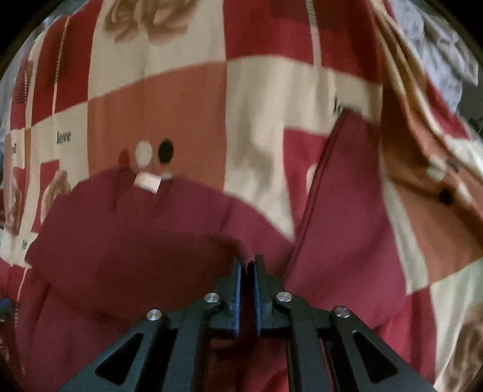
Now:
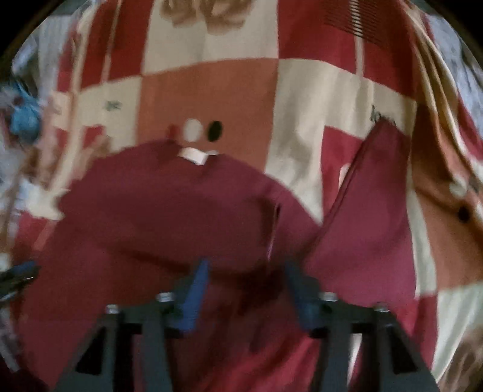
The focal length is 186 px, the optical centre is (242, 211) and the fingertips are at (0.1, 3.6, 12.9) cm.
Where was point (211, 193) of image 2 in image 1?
[170, 222]
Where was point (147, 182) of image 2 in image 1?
[104, 219]
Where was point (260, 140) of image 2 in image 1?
[216, 154]
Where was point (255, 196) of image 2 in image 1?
[216, 219]
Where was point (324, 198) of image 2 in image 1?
[293, 208]
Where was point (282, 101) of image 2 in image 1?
[234, 107]
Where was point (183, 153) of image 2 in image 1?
[137, 180]
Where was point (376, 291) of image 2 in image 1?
[366, 298]
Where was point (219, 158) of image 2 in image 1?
[174, 182]
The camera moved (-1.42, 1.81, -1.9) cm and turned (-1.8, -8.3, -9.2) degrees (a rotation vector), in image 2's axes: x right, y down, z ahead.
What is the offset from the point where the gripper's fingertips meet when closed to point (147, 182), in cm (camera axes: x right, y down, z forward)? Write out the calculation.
Match in image 1: (104, 219)
Lens distortion: large, but it has little effect on this depth
With the camera's turn undone = (104, 219) rotated by (1.8, 8.3, 9.2) degrees = (143, 195)
Shift in y = 195 - 182 = 13 px
Pixels from centre = 195 - 211 = -16 px
Depth = (focal length * move down - pixels from centre * move ahead) / shift = (186 * 1.81 - (-16) * (-1.9)) / 13 = (336.66 - 30.4) / 13 = 306.26 / 13 = 23.6 cm
Right of the camera: about -13.4 cm
Down from the camera: about -4.2 cm
From the fingertips = (right, down, depth) - fingertips = (-13.4, -4.2, 23.6) - (0.1, 3.6, 12.9) = (-13.5, -7.8, 10.7) cm
Between the fingers? no
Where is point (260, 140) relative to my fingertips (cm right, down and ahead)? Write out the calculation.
Match in image 1: (216, 154)
Lens distortion: small
With the camera's turn undone = (216, 154) rotated by (1.8, 8.3, 9.2) degrees = (253, 147)
Shift in x = 253 - 260 = -7 px, too small to triangulate
Depth: about 24.9 cm
Right of the camera: about 2.6 cm
Down from the camera: about -10.1 cm
From the fingertips = (right, down, depth) - fingertips = (2.6, -10.1, 24.9) - (0.1, 3.6, 12.9) = (2.5, -13.7, 12.0) cm
Between the fingers? no
